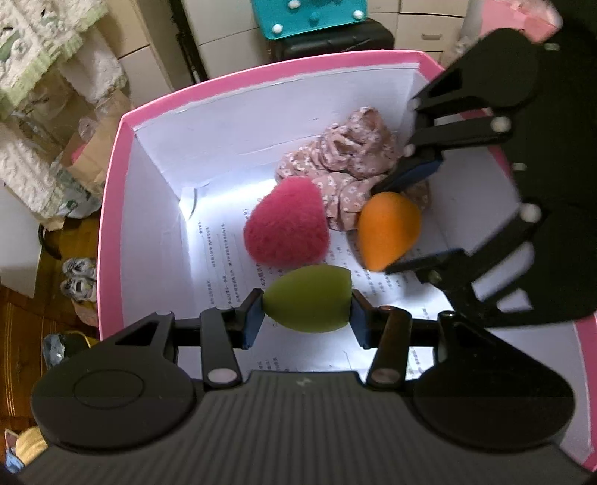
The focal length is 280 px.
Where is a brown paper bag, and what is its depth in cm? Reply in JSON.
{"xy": [90, 169], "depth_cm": 65.3}
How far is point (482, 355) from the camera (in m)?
0.061
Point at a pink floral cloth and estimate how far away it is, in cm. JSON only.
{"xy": [353, 155], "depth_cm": 18.4}
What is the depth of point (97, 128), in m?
0.636
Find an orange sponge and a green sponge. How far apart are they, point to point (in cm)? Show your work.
Orange sponge: at (390, 219), depth: about 16.2 cm
Green sponge: at (309, 299), depth: about 13.8 cm
Gap in the image plane: about 6.4 cm
Depth gap = 16.2 - 13.8 = 2.4 cm
Total distance = sqrt(gap in the image plane^2 + depth gap^2) = sqrt(6.4^2 + 2.4^2) = 6.8 cm
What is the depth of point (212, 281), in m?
0.203
